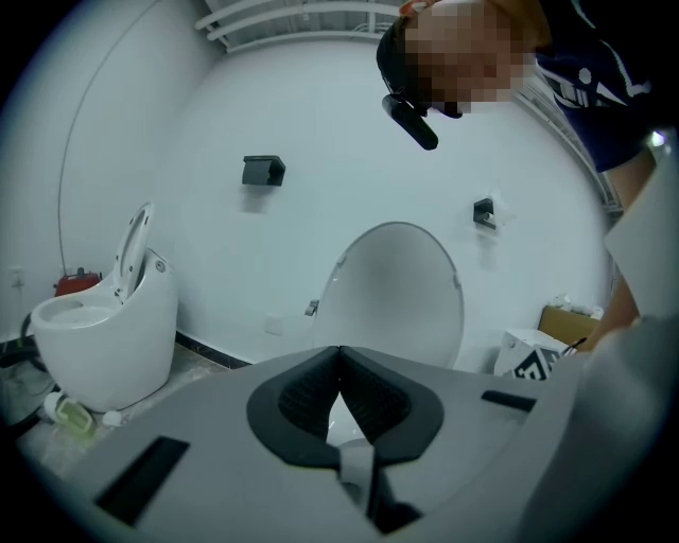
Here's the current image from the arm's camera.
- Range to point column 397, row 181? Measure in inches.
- 27.4 inches
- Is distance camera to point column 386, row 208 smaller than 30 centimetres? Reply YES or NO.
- NO
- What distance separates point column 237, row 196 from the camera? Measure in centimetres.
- 73.0 centimetres
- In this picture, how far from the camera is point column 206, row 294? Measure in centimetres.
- 76.5 centimetres
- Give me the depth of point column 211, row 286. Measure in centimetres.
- 76.0 centimetres
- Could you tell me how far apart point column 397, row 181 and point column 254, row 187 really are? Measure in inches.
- 28.6 inches
